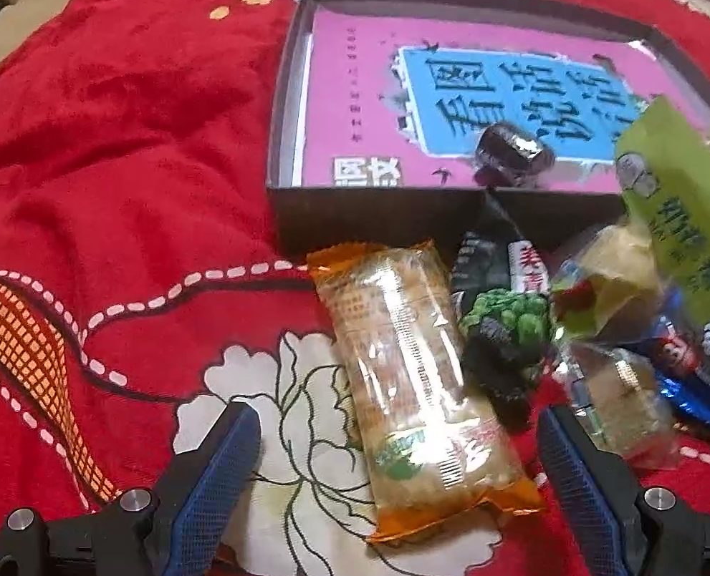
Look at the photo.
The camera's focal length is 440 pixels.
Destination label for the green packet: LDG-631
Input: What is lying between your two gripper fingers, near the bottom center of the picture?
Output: A snack in a clear wrapper with orange ends
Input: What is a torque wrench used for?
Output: A torque wrench is used to tighten a bolt or nut to a set amount of turning force.
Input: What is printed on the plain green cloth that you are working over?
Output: The cloth is not plain green; it is red and has a large white flower on it.
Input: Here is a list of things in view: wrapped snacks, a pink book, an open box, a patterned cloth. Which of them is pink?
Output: Book
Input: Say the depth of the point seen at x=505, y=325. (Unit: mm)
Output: Estimated at 115 mm.
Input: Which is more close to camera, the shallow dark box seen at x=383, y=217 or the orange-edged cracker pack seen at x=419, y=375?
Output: The orange-edged cracker pack sits closer.
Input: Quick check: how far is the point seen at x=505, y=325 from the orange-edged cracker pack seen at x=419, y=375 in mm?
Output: Close to 27 mm.
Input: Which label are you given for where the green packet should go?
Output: The green packet should go to LDG-631.
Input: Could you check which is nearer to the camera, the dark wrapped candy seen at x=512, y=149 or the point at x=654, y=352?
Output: the point at x=654, y=352
